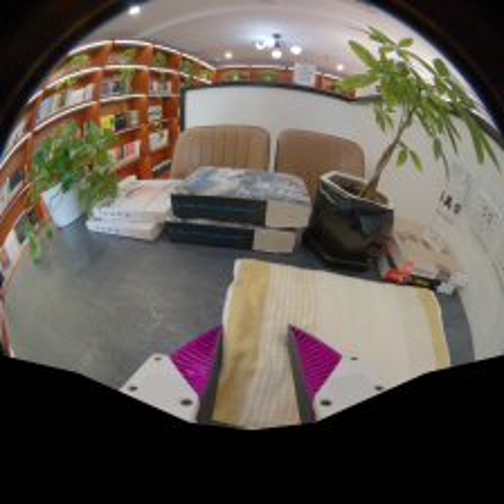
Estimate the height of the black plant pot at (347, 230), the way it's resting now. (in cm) ~11.4 cm
